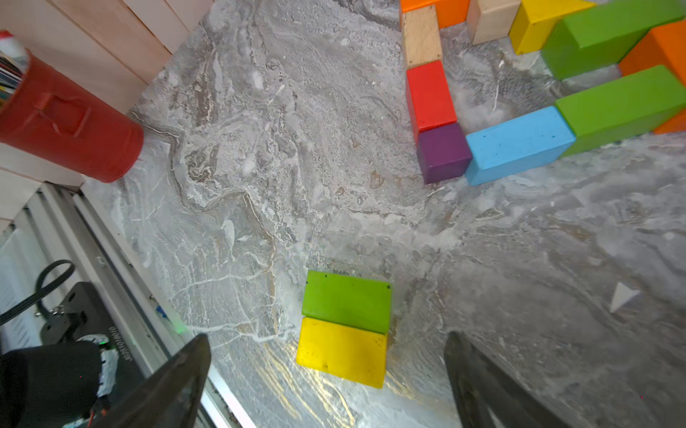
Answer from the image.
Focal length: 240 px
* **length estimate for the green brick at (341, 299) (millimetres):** 60
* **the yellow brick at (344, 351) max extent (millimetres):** 58
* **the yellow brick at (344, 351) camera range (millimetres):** 154
